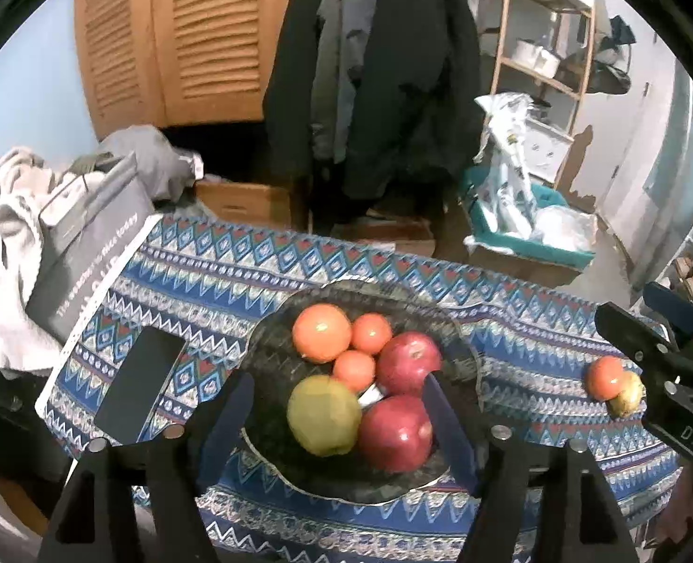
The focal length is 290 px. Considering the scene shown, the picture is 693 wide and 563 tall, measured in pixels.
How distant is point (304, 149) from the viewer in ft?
1.91

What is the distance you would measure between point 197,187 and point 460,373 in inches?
35.01

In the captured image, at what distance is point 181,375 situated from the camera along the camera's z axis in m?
0.29

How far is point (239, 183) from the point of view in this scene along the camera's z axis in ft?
2.60

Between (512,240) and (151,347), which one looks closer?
(151,347)

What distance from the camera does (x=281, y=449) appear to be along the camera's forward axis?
0.24 meters

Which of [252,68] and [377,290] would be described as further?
[252,68]

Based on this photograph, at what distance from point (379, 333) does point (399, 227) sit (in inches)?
21.84

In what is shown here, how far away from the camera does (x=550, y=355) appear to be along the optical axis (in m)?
0.34

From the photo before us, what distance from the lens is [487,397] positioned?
0.885 feet

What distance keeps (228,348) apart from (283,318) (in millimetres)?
85

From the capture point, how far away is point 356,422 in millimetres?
231

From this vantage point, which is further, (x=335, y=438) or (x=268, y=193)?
(x=268, y=193)

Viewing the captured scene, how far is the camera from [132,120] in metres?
0.61

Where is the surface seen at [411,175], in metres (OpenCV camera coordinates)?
(0.155, -0.254, 0.651)

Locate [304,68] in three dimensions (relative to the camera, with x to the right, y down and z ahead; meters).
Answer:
(-0.079, -0.426, 0.457)

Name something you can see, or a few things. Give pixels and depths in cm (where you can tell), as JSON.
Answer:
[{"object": "teal bin", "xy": [527, 243], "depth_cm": 52.1}, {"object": "dark glass bowl", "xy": [282, 352]}, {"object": "black phone", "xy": [138, 387], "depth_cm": 25.7}, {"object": "small pear", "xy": [627, 394]}, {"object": "grey bag", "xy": [89, 248]}, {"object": "yellow-green pear", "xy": [324, 415], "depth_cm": 22.6}]

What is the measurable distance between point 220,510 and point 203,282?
29.7 centimetres
